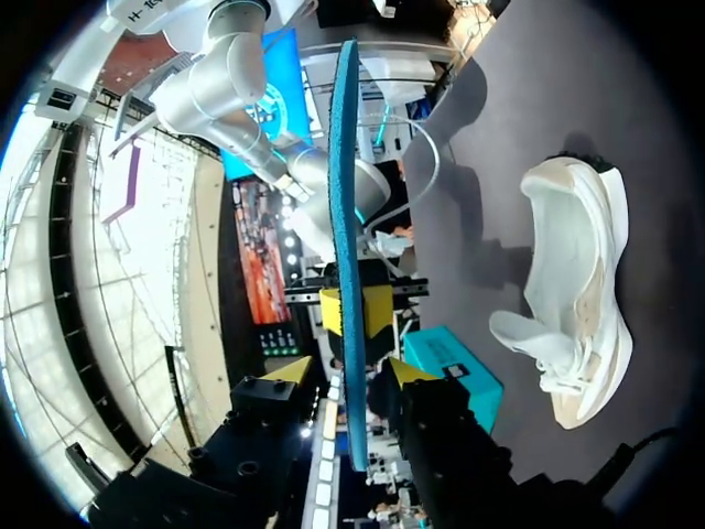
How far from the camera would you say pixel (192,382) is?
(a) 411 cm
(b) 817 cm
(a)
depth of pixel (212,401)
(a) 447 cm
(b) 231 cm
(a)
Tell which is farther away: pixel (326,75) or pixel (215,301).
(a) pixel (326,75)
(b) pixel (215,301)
(b)
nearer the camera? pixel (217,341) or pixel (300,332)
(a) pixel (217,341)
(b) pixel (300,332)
(a)
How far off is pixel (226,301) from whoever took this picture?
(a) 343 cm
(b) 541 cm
(b)
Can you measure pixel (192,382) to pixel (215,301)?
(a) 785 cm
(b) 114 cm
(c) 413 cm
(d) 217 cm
(d)
